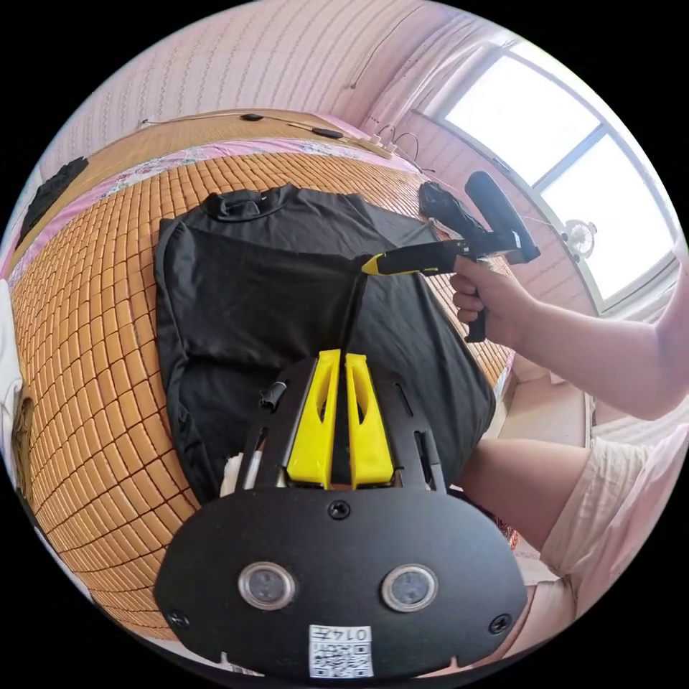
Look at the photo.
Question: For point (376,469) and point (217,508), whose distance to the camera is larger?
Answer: point (376,469)

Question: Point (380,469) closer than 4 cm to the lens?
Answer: no

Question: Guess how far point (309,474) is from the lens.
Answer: 6.0 cm

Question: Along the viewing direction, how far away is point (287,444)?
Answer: 6.7 cm

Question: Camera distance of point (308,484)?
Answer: 5.9 cm

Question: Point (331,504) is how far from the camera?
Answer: 4.7 cm

